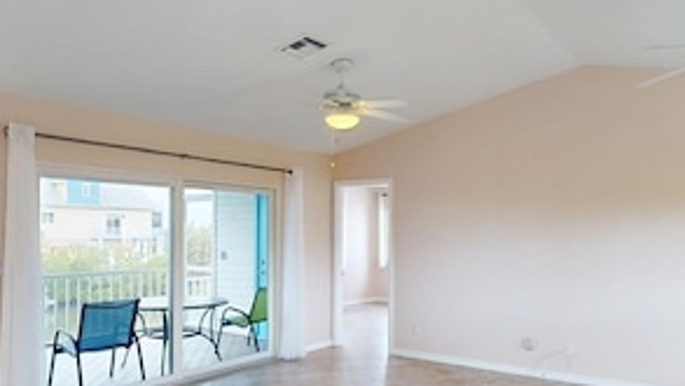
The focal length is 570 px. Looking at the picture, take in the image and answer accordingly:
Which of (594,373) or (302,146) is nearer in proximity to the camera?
(594,373)

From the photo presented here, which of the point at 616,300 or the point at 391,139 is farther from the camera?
the point at 391,139

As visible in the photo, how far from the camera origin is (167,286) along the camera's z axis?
225 inches

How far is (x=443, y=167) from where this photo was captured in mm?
6775

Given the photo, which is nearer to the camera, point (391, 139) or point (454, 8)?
point (454, 8)

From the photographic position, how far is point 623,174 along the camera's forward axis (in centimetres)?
550

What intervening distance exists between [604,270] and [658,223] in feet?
2.20

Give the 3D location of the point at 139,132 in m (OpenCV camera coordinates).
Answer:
(-1.83, -0.53, 5.39)

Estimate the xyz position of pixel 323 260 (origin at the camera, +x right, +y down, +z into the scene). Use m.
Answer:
(-0.22, 0.92, 7.54)

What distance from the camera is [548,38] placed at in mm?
4891

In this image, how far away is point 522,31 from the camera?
15.3 feet

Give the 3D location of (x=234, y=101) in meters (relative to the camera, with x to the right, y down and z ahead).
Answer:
(-0.94, -0.80, 5.26)

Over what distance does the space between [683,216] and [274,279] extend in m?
4.42

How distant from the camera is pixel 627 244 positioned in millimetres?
5447

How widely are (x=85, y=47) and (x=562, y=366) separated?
5138 mm

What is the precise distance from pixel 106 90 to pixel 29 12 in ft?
4.20

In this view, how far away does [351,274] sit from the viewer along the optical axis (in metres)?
11.7

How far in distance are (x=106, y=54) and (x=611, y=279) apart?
4.85 m

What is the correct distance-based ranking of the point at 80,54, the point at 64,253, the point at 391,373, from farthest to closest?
the point at 391,373 > the point at 64,253 > the point at 80,54

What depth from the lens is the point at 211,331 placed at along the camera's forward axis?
6.50 m

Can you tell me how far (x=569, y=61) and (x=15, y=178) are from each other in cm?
494

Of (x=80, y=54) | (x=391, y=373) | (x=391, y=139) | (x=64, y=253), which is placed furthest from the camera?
(x=391, y=139)

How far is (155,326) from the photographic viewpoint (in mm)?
5700
